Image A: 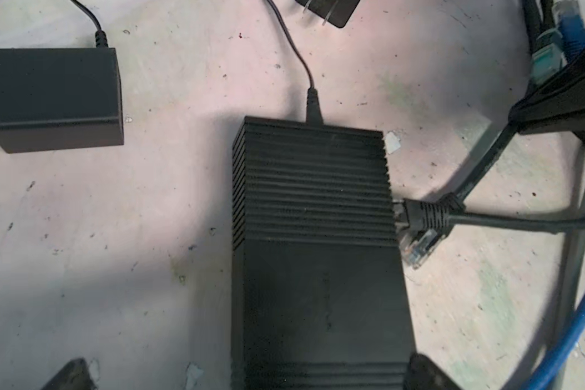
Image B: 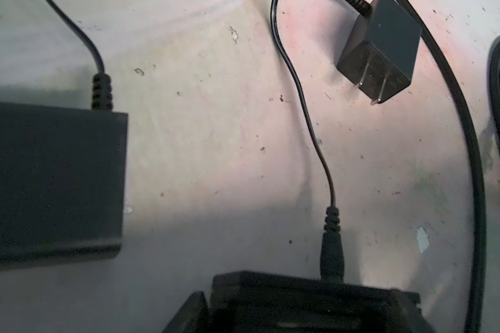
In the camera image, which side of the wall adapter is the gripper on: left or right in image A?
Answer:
right
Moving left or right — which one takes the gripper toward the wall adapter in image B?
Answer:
right
